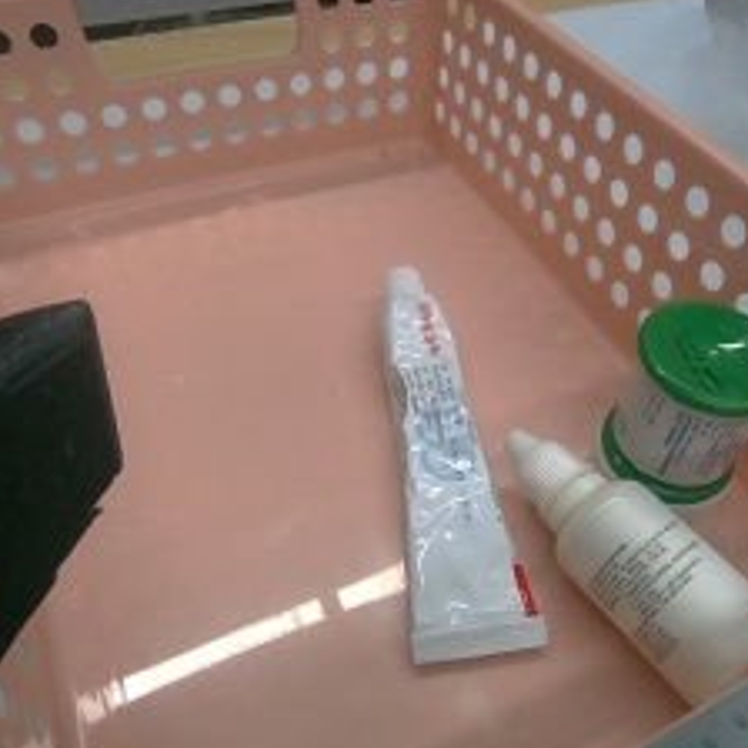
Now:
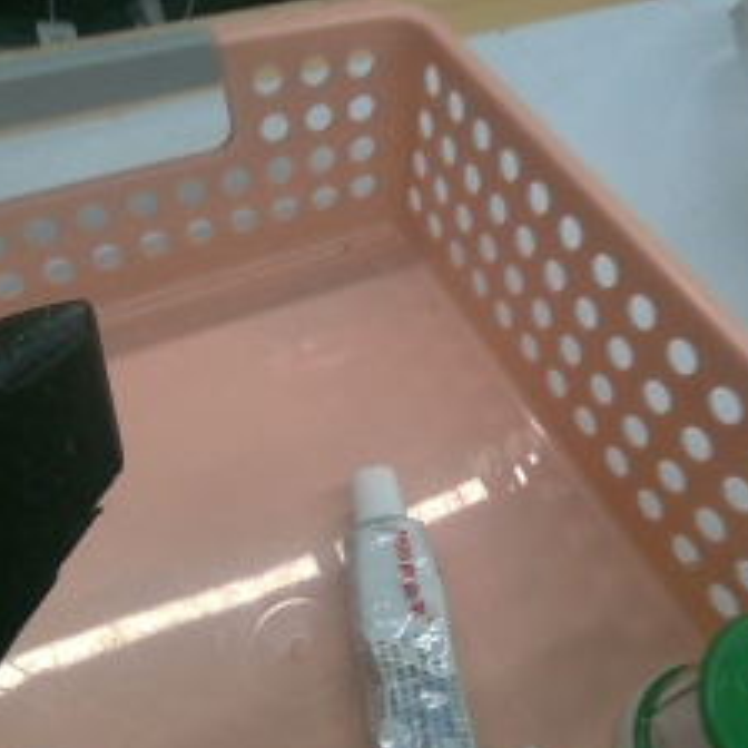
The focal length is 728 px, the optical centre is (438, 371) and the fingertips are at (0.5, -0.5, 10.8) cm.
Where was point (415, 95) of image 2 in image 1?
[439, 19]
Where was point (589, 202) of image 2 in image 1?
[593, 75]
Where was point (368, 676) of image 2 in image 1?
[395, 395]
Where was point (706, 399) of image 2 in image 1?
[681, 200]
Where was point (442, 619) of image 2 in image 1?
[453, 356]
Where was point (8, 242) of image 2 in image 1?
[130, 116]
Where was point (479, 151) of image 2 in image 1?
[487, 47]
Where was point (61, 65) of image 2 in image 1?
out of view
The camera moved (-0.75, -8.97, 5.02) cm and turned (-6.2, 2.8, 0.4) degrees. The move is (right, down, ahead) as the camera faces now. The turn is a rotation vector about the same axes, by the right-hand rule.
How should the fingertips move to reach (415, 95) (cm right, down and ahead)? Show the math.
In image 1: (439, 19)
Lens distortion: small
Without the rotation = (439, 19) rotated by (6.2, -2.8, -0.4) degrees = (399, -84)
Shift in y = -84 − 95 = -179 px
Pixels from centre = -84 − 371 = -455 px
Depth = (focal length × move down − pixels from centre × move ahead) ÷ shift = (728 × (-8.97) − (-455) × 5.02) ÷ (-179) = (-6530.16 − (-2284.1)) ÷ (-179) = -4246.06 ÷ (-179) = 23.7 cm
Right of the camera = (x − centre x) × depth ÷ focal length = (415 − 438) × 23.7 ÷ 728 = -0.7 cm
Down from the camera = (y − centre y) × depth ÷ focal length = (95 − 371) × 23.7 ÷ 728 = -9.0 cm
Offset = (right, down, depth) − fingertips = (-0.7, -9.0, 23.7) − (0.5, -0.5, 10.8) = (-1.2, -8.5, 12.9) cm
Between the fingers? no
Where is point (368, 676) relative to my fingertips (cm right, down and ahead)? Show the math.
In image 1: (395, 395)
Lens distortion: small
Without the rotation = (395, 395) rotated by (6.2, -2.8, -0.4) degrees = (359, 316)
Shift in y = 316 − 676 = -360 px
Pixels from centre = 316 − 371 = -55 px
Depth = (focal length × move down − pixels from centre × move ahead) ÷ shift = (728 × (-8.97) − (-55) × 5.02) ÷ (-360) = (-6530.16 − (-276.1)) ÷ (-360) = -6254.06 ÷ (-360) = 17.4 cm
Right of the camera = (x − centre x) × depth ÷ focal length = (368 − 438) × 17.4 ÷ 728 = -1.7 cm
Down from the camera = (y − centre y) × depth ÷ focal length = (676 − 371) × 17.4 ÷ 728 = 7.3 cm
Offset = (right, down, depth) − fingertips = (-1.7, 7.3, 17.4) − (0.5, -0.5, 10.8) = (-2.2, 7.8, 6.6) cm
Between the fingers? no
